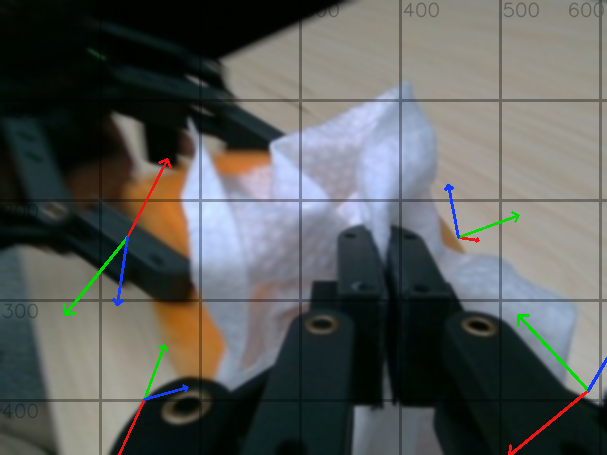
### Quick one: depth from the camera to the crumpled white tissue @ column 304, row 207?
Approximately 11.1 centimeters

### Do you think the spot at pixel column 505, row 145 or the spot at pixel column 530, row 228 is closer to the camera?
The spot at pixel column 530, row 228

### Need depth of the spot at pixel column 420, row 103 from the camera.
Approximately 35.6 centimeters

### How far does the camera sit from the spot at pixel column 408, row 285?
Approximately 7.3 centimeters

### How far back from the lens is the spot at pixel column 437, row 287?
Approximately 7.2 centimeters

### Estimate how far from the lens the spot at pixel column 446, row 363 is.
Approximately 6.4 centimeters

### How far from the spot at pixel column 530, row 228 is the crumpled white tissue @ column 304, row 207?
Approximately 18.2 centimeters

